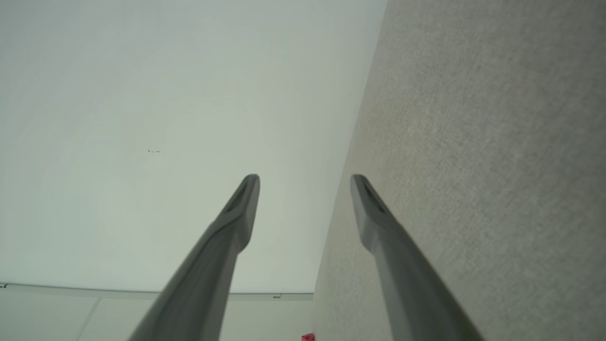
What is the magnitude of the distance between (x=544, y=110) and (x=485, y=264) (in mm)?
97

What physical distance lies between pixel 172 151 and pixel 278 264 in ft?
1.999

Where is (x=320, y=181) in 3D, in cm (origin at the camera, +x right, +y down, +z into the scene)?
(5.8, 4.2, 75.0)

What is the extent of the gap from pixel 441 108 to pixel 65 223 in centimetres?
115.8

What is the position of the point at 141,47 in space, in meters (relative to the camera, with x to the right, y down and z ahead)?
(-0.374, -0.280, 0.519)

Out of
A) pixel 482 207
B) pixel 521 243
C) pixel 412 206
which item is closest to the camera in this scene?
pixel 521 243

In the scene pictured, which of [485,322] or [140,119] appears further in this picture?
[140,119]

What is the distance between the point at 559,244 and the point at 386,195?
0.161 metres

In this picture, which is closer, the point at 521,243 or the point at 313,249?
the point at 521,243

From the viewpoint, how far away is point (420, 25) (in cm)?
22.9

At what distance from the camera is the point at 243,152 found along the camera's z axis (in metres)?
0.679

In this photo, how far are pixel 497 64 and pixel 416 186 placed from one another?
111 millimetres

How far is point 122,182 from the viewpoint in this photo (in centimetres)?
70.7

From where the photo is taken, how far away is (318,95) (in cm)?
60.1

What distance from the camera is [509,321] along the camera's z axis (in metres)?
0.126

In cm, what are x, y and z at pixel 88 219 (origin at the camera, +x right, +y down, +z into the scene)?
(-75.5, 17.8, 77.9)

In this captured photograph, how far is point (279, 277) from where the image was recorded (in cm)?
102.0

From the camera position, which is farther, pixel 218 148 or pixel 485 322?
pixel 218 148

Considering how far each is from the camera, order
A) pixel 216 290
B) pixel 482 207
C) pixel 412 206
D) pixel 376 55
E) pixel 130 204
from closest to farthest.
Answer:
pixel 216 290 → pixel 482 207 → pixel 412 206 → pixel 376 55 → pixel 130 204

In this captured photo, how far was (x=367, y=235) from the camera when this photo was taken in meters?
0.083

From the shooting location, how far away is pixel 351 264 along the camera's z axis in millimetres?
358

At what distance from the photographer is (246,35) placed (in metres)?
0.521

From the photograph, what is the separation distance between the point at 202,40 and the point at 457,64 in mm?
535
